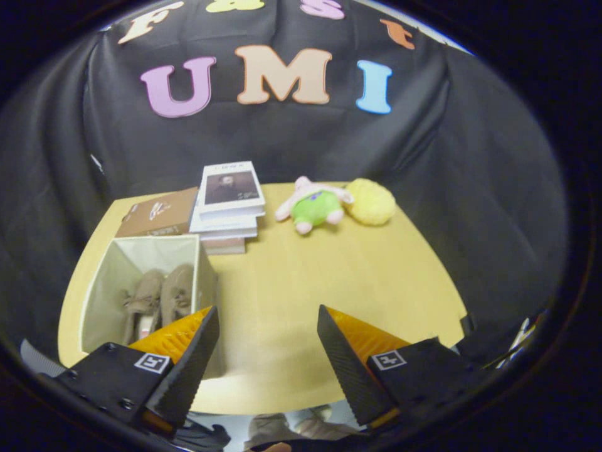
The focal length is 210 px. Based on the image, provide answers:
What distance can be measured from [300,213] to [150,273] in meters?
0.409

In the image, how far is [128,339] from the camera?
0.719ft

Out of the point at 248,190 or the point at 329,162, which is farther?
the point at 329,162

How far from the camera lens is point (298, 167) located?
893 millimetres

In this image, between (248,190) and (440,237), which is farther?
(440,237)

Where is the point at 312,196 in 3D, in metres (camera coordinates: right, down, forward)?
(0.032, -0.090, 0.551)

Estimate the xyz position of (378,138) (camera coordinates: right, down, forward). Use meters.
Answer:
(0.368, -0.458, 0.821)

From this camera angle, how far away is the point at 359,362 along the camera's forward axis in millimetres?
73

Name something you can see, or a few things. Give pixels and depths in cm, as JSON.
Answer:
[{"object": "yellow fluffy ball", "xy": [371, 201], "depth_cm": 59.9}, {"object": "brown book", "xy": [159, 215], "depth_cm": 48.9}, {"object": "open pale fabric storage box", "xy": [116, 276], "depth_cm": 27.5}, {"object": "yellow table", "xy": [305, 282], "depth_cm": 45.8}]

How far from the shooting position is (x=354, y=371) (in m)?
0.069

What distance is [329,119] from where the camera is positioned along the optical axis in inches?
29.42

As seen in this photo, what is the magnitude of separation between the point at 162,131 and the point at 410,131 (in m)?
1.113

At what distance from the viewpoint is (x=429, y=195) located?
973 millimetres

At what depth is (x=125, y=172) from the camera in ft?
2.196

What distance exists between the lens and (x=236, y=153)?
78.9cm

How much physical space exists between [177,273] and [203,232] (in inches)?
6.25

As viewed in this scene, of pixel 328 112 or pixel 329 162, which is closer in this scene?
pixel 328 112

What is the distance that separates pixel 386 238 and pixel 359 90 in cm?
69.4
